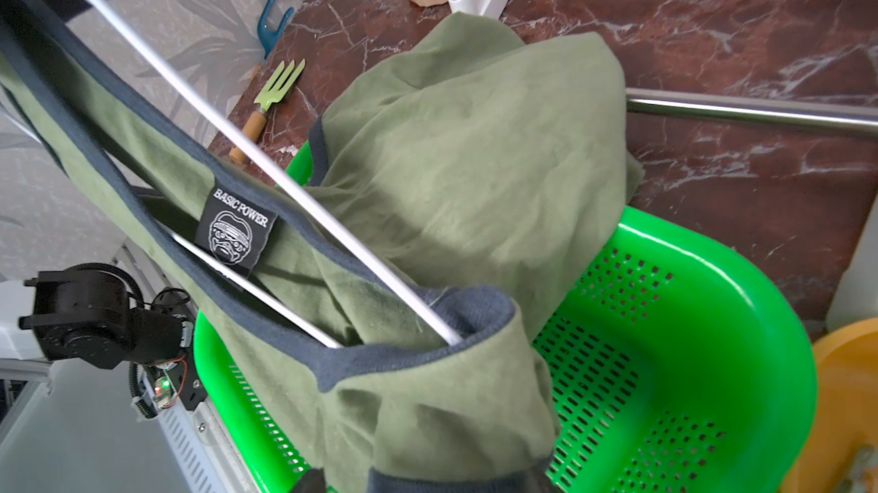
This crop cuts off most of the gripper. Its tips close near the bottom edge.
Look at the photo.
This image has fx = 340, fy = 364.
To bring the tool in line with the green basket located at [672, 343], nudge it right.
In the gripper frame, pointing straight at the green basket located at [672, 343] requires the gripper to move down.
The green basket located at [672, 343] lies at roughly 7.9 inches from the camera.
